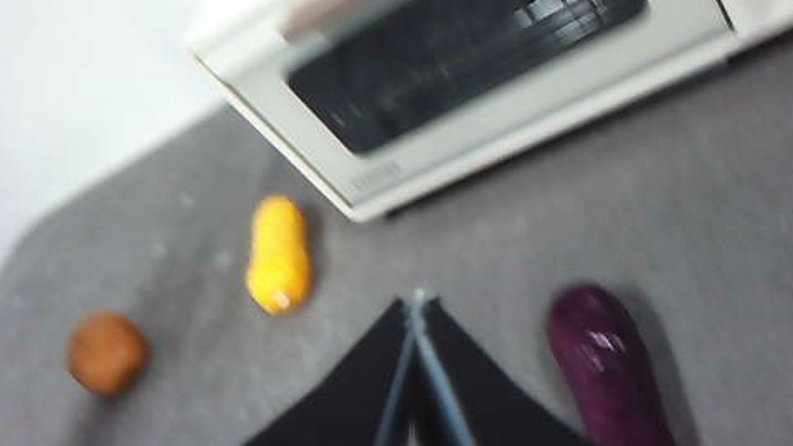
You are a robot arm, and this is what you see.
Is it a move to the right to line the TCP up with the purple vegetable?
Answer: Yes.
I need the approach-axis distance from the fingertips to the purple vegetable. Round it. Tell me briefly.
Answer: 0.17 m in the pointing direction.
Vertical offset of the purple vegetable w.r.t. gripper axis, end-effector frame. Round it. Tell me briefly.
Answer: Jog 0.13 m down.
